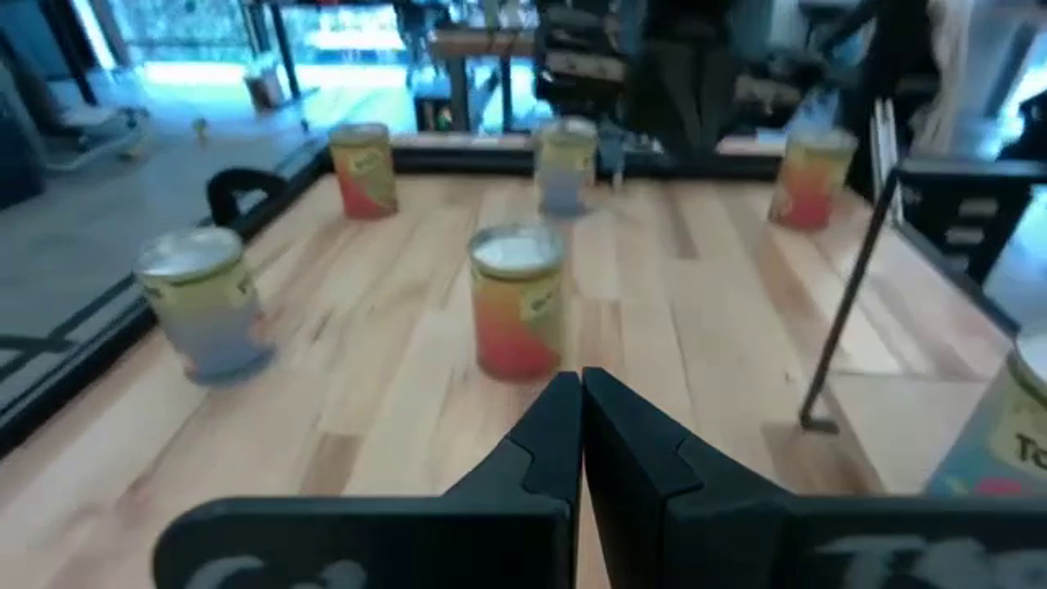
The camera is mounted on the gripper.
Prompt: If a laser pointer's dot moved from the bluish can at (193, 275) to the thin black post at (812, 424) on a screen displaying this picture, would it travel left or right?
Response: right

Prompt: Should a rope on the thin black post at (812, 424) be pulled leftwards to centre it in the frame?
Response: yes

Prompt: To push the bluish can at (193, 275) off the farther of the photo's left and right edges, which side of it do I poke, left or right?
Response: left

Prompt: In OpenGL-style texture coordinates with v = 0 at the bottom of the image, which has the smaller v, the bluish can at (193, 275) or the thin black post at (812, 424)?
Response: the thin black post

